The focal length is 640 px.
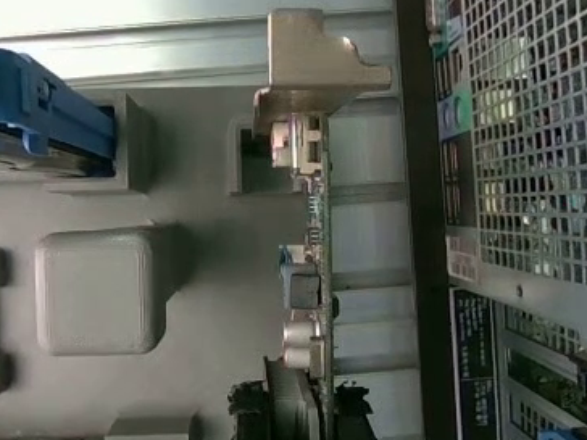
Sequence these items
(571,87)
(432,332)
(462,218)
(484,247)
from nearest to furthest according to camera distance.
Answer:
(571,87), (484,247), (462,218), (432,332)

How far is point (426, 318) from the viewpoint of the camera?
0.915 feet

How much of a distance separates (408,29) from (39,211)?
0.18m

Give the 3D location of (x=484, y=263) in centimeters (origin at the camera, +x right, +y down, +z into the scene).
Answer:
(7.0, 1.6, 23.6)

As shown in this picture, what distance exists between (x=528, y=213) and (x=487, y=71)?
0.05 metres

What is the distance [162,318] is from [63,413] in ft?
0.52

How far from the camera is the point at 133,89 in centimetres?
28.1

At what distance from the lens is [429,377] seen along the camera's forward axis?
11.03 inches

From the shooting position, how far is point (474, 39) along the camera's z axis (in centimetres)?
23.0

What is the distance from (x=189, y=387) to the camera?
0.931 ft

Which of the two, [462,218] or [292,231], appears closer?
[462,218]

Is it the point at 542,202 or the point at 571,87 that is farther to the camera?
the point at 542,202

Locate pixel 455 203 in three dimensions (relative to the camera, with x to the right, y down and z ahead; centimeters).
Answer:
(6.6, -0.7, 26.3)

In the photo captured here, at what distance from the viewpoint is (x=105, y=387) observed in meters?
0.28

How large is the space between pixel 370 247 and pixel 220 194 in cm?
7.2

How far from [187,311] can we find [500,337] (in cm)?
13.6

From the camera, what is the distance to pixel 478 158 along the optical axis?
23.5 centimetres

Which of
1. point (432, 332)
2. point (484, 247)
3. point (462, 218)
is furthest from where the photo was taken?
point (432, 332)

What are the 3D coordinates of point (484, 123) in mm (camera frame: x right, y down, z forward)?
(67, -34, 226)

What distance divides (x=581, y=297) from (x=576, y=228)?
0.02m

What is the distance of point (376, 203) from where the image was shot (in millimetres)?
292

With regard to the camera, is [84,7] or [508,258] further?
[84,7]

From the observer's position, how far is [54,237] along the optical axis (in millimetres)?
146
